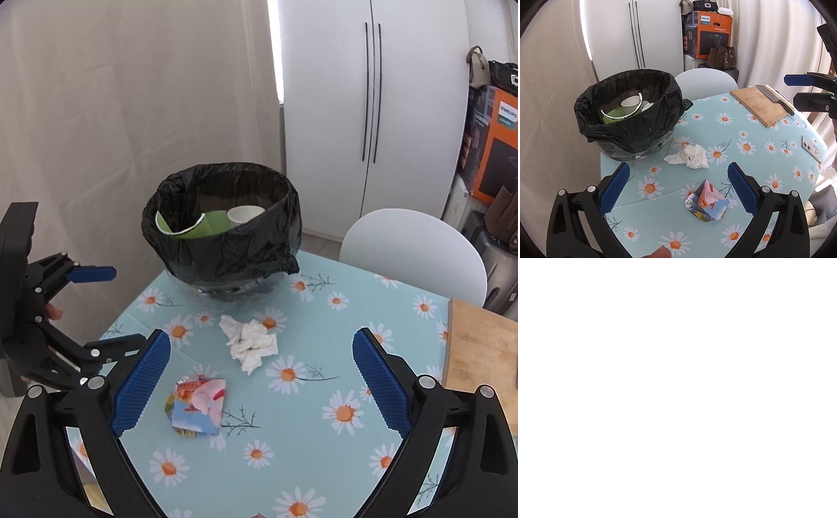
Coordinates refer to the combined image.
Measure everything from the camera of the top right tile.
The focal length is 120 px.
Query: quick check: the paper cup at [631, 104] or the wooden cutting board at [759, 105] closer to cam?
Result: the paper cup
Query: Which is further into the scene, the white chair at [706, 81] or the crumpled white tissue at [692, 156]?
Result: the white chair
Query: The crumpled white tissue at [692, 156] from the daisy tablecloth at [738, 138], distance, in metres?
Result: 0.178 metres
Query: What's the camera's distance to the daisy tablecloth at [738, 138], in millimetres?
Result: 362 millimetres
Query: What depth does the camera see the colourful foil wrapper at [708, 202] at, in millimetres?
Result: 221 millimetres
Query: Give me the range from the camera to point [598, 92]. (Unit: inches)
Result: 11.2 inches
